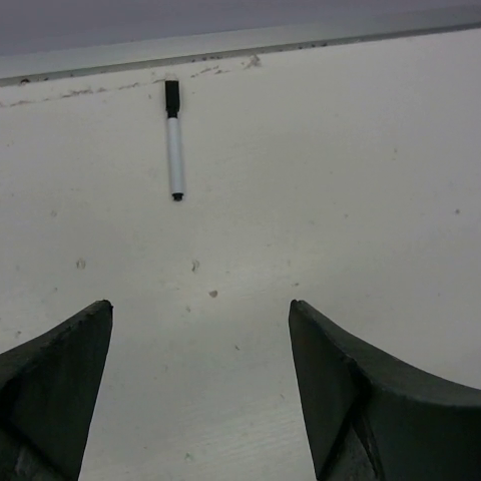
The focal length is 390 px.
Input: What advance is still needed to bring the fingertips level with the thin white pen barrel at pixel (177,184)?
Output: around 17.1 cm
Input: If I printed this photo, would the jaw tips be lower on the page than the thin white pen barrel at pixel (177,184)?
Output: yes
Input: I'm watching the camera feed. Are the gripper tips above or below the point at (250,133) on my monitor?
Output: below
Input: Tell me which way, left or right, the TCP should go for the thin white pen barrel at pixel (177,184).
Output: left
